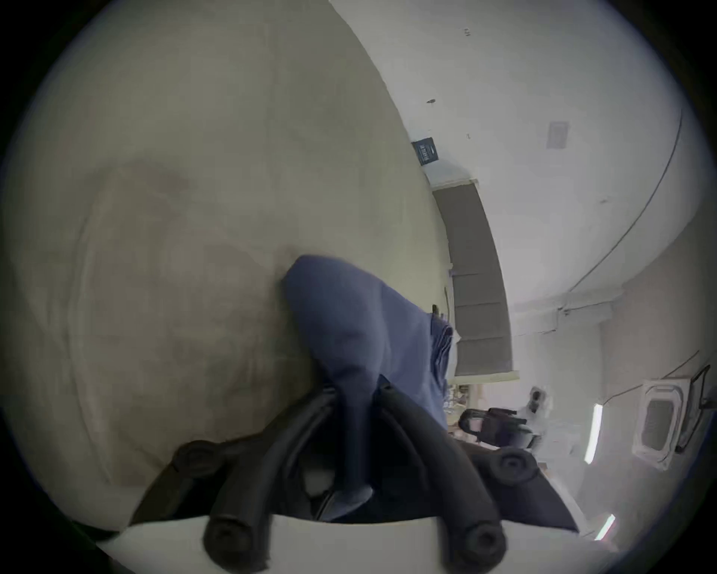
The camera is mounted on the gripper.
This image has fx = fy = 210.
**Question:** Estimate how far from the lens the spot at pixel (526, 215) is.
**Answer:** 55.9 inches

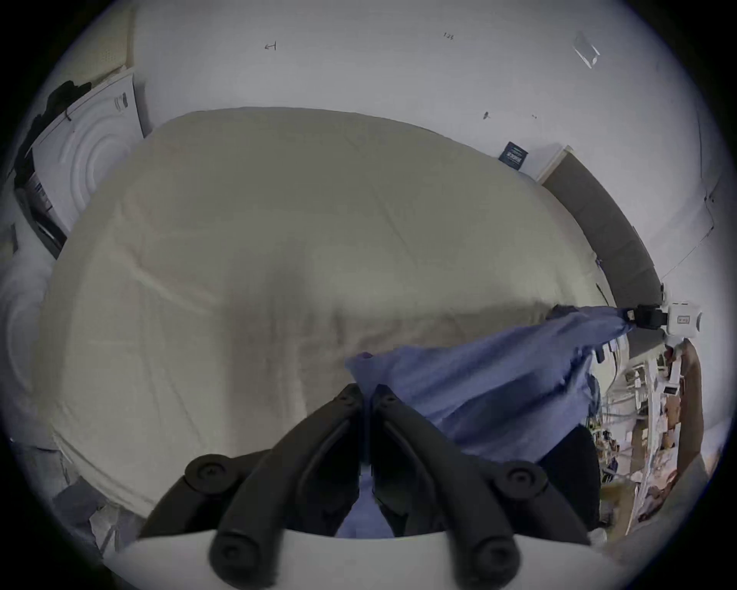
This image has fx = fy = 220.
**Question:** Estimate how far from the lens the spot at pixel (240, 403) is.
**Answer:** 7.7 inches

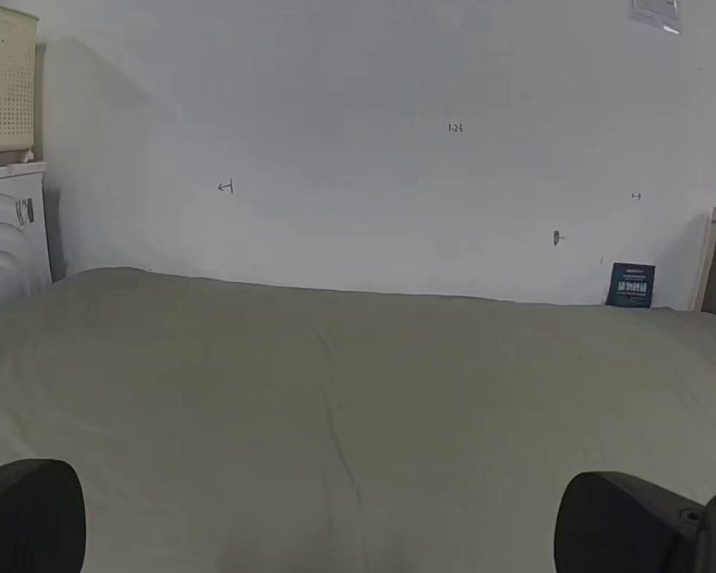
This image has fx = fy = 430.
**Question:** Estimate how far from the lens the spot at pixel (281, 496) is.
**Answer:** 17.0 inches

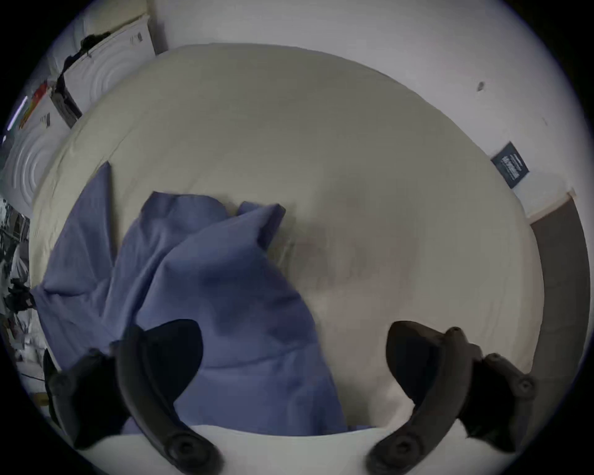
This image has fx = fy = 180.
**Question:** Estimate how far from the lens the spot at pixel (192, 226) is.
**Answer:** 5.2 inches

